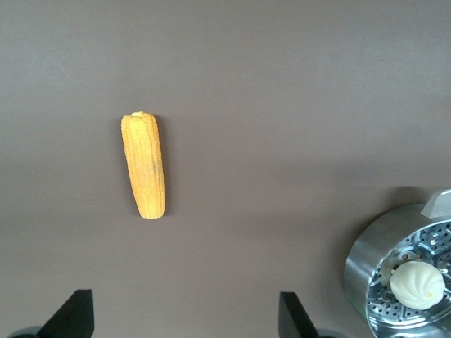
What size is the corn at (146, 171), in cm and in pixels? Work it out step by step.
Physical size ≈ 15.5 cm
Edge pixels: (136, 112), (154, 218)
Size in the image = sqrt((154 - 136)^2 + (218 - 112)^2) = 108 px
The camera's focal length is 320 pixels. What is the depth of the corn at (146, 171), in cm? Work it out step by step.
Distance from the camera = focal length * physical size / size in the image = 320 * 15.5 / 108 = 45.9 cm
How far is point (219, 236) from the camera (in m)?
0.52
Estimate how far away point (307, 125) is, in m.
0.47
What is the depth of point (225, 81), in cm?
45.6
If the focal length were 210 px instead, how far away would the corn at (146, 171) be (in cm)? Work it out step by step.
Distance from the camera = focal length * physical size / size in the image = 210 * 15.5 / 108 = 30.1 cm
